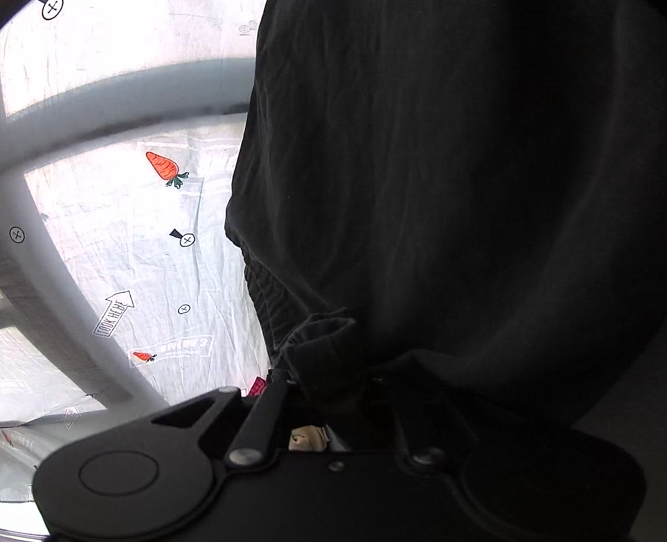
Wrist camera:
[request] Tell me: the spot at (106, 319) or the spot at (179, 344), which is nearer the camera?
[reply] spot at (106, 319)
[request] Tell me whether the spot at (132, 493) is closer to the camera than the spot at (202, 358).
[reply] yes
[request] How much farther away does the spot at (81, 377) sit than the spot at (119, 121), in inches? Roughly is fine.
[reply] 11
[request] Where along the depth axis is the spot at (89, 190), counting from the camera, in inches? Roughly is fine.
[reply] 12
